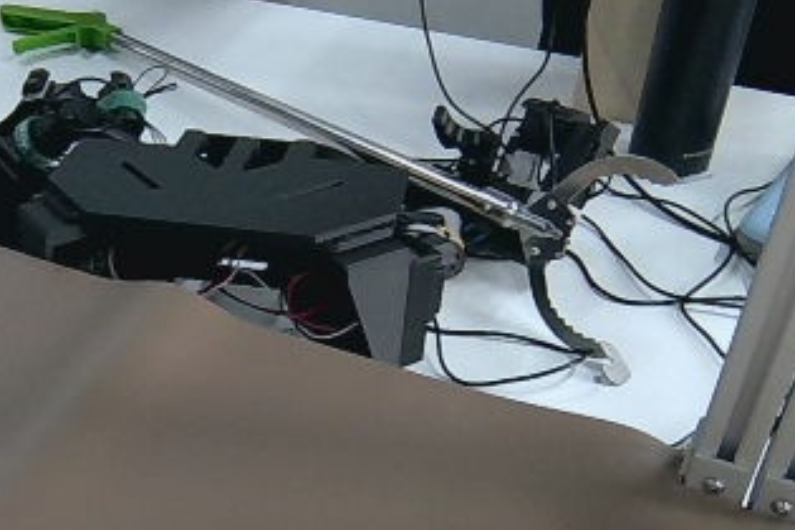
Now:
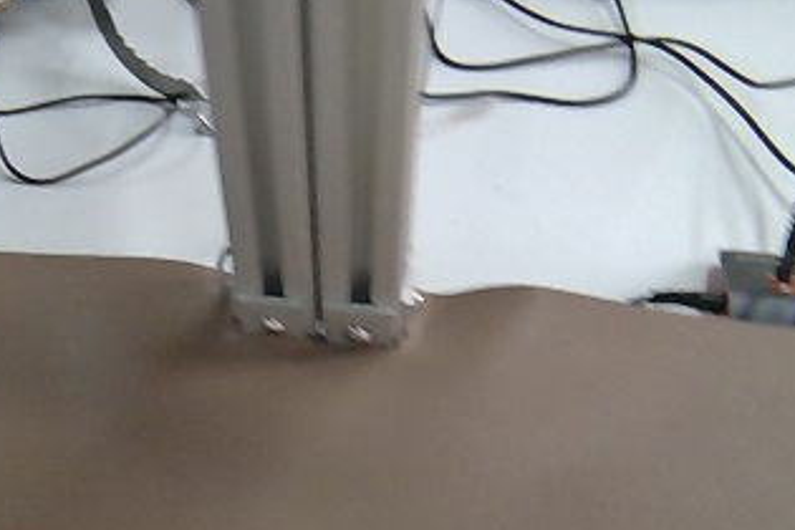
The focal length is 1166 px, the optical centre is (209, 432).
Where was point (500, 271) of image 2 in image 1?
out of view
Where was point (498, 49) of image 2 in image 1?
out of view
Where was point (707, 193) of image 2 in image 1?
out of view
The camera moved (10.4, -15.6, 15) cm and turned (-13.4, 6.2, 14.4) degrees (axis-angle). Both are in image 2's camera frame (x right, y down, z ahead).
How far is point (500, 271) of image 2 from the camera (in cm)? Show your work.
Same point in image 1: out of view, so can't triangulate
Estimated depth ≈ 61.6 cm
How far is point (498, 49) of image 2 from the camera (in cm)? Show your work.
Same point in image 1: out of view, so can't triangulate
Estimated depth ≈ 71.1 cm
